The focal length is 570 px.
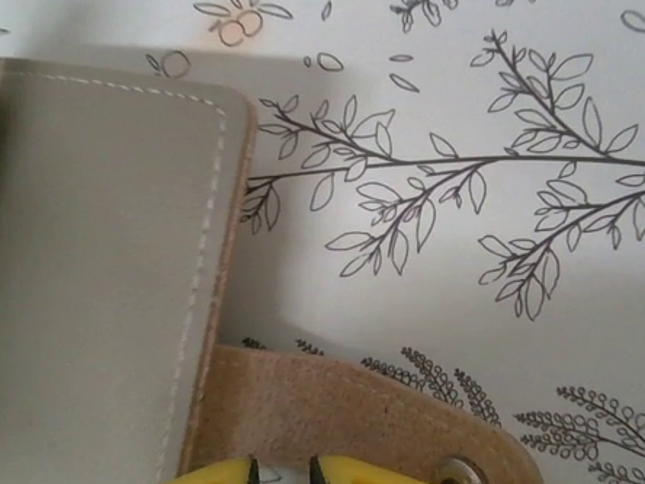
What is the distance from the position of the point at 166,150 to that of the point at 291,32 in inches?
1.44

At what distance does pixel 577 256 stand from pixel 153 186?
6.9 cm

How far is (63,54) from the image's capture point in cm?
11.6

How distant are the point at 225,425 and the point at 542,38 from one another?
0.275 ft

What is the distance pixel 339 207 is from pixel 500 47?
3.8 cm

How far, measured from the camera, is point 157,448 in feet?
0.286

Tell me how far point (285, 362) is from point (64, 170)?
0.049 metres

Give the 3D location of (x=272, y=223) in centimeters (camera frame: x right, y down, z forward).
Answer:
(-0.9, -0.3, 10.5)

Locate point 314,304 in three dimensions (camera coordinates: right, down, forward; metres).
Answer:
(-0.002, 0.011, 0.103)

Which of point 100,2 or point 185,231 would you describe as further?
point 100,2

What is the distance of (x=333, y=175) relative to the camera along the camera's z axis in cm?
10.4

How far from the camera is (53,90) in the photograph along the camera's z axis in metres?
0.096

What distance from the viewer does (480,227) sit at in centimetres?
9.8

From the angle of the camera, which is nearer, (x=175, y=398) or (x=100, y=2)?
(x=175, y=398)

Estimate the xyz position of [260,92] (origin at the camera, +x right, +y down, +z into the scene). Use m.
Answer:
(-0.012, -0.028, 0.107)

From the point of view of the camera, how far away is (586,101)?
9.7 cm

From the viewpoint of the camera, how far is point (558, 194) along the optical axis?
0.317 feet

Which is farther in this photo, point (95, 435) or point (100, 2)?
point (100, 2)

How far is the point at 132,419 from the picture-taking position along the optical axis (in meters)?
0.088

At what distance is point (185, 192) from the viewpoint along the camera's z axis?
8.6 cm

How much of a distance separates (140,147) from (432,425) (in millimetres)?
64
